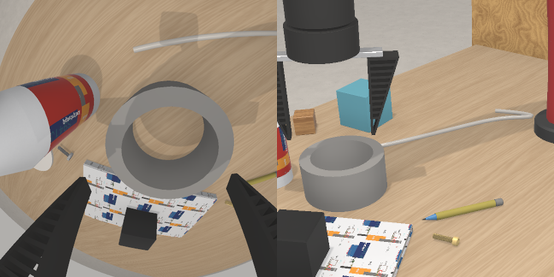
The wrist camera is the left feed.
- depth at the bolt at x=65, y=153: 179mm
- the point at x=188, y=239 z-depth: 260mm
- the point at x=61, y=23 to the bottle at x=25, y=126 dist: 134mm
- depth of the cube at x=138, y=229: 174mm
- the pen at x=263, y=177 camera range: 155mm
